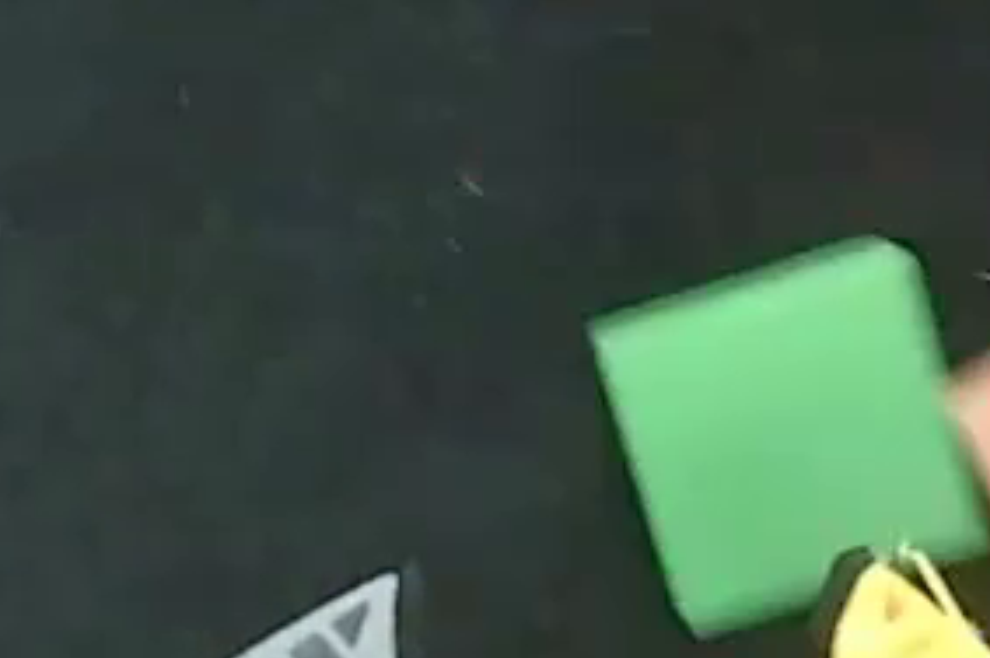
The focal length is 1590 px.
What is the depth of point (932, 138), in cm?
16.9
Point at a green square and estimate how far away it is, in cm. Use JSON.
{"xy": [774, 397], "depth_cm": 16.7}
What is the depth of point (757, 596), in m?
0.179
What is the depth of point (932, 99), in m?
0.168
